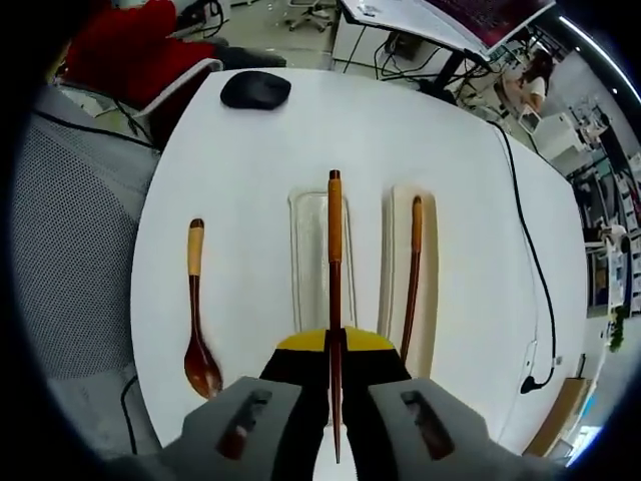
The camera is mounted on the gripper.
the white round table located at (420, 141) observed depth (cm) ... 25
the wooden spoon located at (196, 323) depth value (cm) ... 15
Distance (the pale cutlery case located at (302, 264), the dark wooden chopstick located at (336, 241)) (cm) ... 7
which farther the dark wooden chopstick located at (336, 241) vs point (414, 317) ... point (414, 317)
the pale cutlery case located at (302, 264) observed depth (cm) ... 19
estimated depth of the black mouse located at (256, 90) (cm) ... 21
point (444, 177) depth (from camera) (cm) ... 24
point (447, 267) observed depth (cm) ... 21
